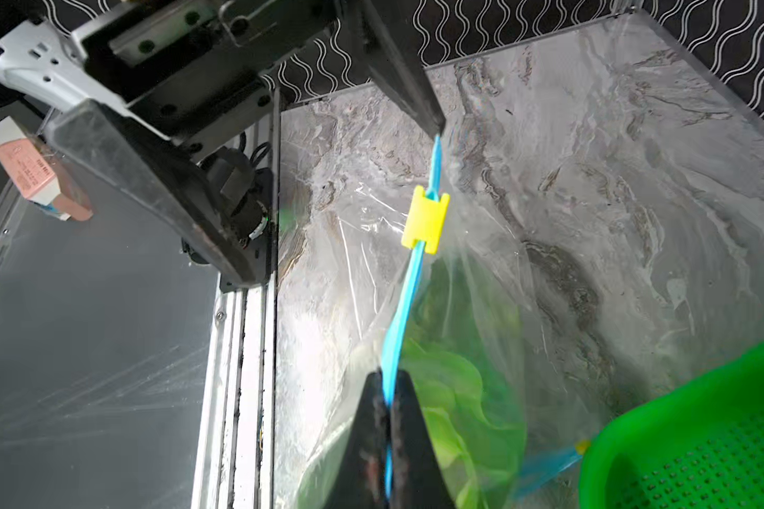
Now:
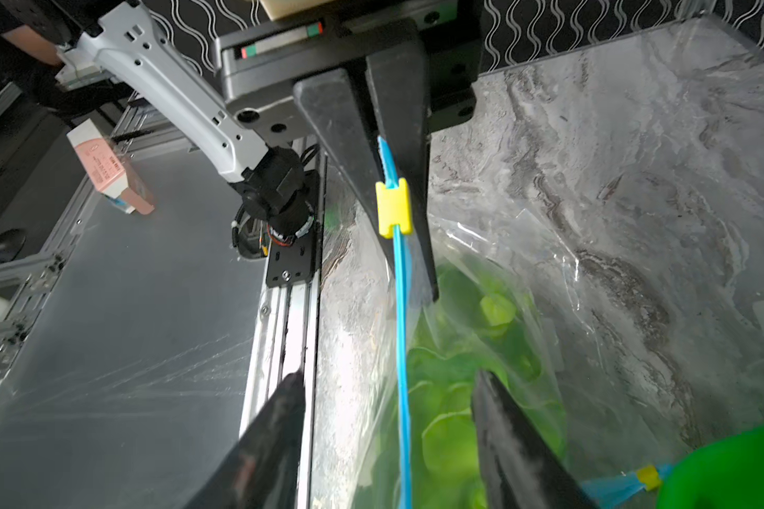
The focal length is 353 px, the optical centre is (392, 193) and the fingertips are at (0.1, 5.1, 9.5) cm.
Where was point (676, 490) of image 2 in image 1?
[600, 452]
